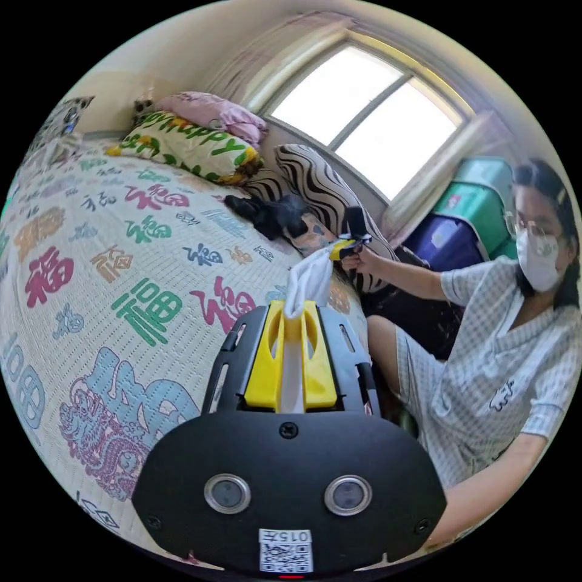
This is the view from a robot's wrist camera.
Query: closer one? the spot at pixel [434, 234] / the spot at pixel [331, 160]
(a) the spot at pixel [331, 160]
(b) the spot at pixel [434, 234]
Result: b
Query: Out of the spot at pixel [148, 367] and the spot at pixel [340, 299], which one is the farther away?
(a) the spot at pixel [148, 367]
(b) the spot at pixel [340, 299]
Result: b
Query: Distance between the spot at pixel [434, 234] and the spot at pixel [340, 299] please
(a) 1.49 m
(b) 0.73 m
(c) 2.13 m
(d) 1.05 m
Result: b
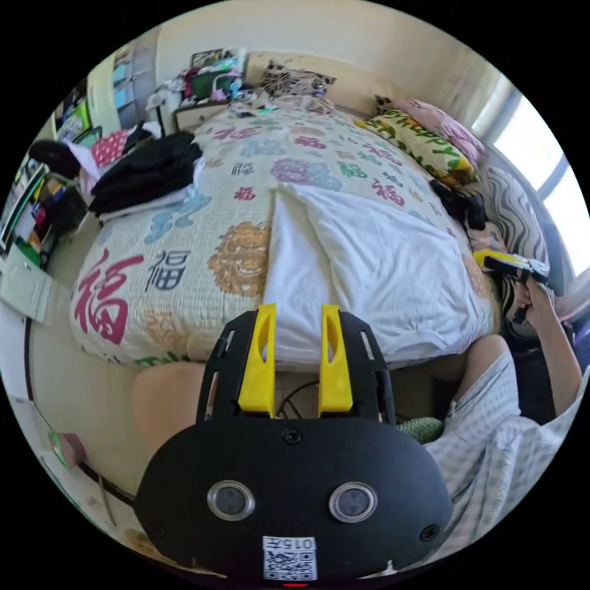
Query: closer one? the spot at pixel [255, 395] / the spot at pixel [184, 437]
(a) the spot at pixel [184, 437]
(b) the spot at pixel [255, 395]
Result: a
Query: Out of the spot at pixel [267, 379] and the spot at pixel [194, 219], which one is the farther away?
(a) the spot at pixel [267, 379]
(b) the spot at pixel [194, 219]
Result: b
Query: Distance between the spot at pixel [397, 246] and the spot at pixel [255, 395] please
(a) 0.75 m
(b) 0.38 m
Result: b
